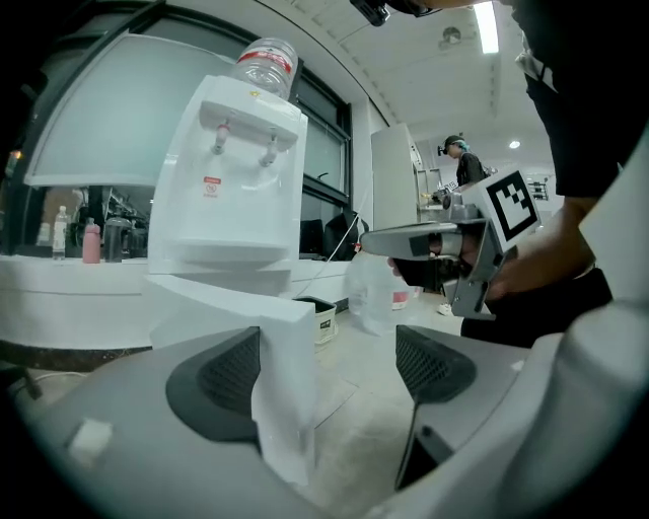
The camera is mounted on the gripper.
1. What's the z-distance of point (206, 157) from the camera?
The distance from the camera to point (206, 157) is 22.5 centimeters.
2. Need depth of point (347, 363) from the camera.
Seen from the camera, point (347, 363) lies at a depth of 52.8 centimeters.
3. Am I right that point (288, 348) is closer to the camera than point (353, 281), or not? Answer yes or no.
yes
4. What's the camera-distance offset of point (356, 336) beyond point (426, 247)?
The additional distance from the camera to point (356, 336), beyond point (426, 247), is 61.4 centimeters.
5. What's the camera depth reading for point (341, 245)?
The photo places point (341, 245) at a depth of 115.1 centimeters.
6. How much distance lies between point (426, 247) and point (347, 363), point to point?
The straight-line distance between point (426, 247) and point (347, 363) is 58.7 centimeters.
